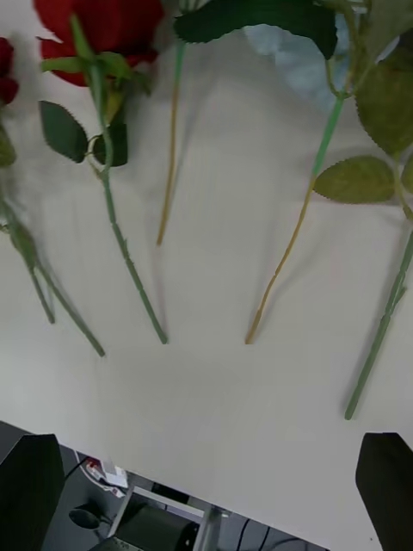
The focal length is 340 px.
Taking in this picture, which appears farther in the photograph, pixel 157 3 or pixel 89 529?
pixel 89 529

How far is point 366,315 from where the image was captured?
10.01 inches

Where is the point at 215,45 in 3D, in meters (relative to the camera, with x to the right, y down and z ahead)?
(0.010, -0.173, 0.250)

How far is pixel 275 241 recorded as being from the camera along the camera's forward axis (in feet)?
0.883

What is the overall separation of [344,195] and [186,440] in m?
0.295

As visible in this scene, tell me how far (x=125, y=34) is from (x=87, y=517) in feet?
7.393

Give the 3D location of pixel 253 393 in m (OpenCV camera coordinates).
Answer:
(0.048, 0.108, 0.315)

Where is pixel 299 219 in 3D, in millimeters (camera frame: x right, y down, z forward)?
(73, -42, 252)

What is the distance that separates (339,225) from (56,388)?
0.398 meters

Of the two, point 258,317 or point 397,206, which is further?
point 258,317

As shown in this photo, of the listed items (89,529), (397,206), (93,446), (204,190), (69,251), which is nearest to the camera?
(397,206)

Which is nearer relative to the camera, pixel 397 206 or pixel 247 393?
pixel 397 206

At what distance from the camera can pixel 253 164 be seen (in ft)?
0.855

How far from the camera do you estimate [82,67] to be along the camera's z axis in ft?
0.808

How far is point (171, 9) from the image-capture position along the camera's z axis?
0.257 m

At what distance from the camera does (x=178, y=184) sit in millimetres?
292

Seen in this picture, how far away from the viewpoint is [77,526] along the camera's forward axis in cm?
192.6

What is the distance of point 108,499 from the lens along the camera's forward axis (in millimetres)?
1729

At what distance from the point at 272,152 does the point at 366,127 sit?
0.210 feet

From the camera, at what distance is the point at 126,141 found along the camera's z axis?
29.1 cm

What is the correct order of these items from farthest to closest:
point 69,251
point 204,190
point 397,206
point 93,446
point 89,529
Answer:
point 89,529, point 93,446, point 69,251, point 204,190, point 397,206

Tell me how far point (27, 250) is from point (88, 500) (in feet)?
6.362

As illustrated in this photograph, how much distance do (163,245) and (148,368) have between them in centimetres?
13.9
